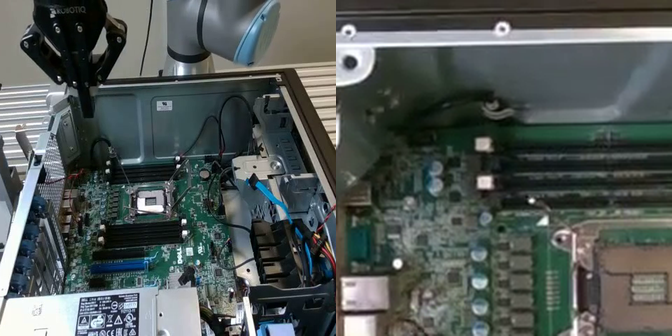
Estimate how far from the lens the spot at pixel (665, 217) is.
Around 36.2 cm.
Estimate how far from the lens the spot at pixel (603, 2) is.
Around 22.0 cm.
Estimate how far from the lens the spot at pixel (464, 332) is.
Around 34.9 cm.
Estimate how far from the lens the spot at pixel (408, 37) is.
Around 22.0 cm.
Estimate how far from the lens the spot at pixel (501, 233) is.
Around 35.9 cm.
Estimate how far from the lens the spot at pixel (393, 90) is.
Around 29.4 cm.
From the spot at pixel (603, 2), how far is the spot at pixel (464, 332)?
Roughly 19.9 cm in a straight line.
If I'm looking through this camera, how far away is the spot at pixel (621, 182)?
Somewhere near 36.4 cm.
